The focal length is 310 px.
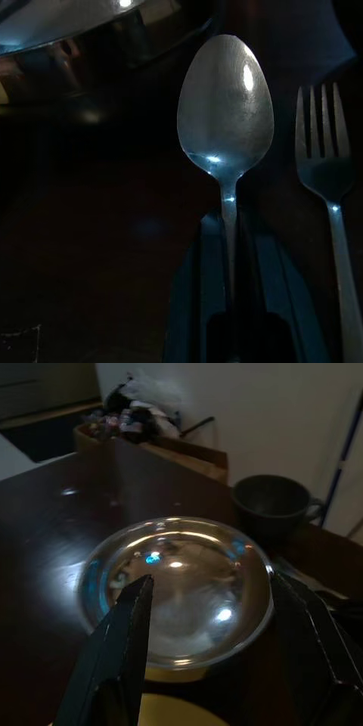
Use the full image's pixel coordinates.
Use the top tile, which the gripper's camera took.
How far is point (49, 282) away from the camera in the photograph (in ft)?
0.398

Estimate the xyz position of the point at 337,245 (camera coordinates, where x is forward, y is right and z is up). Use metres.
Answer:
(0.092, 0.048, -0.020)

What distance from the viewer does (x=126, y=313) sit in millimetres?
104

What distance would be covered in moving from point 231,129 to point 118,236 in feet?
0.193

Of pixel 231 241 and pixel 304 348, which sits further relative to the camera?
pixel 231 241

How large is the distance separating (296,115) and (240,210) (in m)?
0.054

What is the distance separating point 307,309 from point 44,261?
0.340 ft

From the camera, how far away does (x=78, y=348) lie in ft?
0.337

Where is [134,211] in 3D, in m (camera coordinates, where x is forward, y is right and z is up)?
(0.116, -0.017, -0.011)

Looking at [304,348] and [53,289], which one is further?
[53,289]

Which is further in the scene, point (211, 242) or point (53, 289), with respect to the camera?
point (53, 289)

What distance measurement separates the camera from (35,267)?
0.415 ft

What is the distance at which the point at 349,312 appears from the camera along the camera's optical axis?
0.265ft

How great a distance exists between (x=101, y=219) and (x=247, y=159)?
2.48 inches

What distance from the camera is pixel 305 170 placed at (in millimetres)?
109

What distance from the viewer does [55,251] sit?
12.6cm

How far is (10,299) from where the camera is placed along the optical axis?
118 millimetres
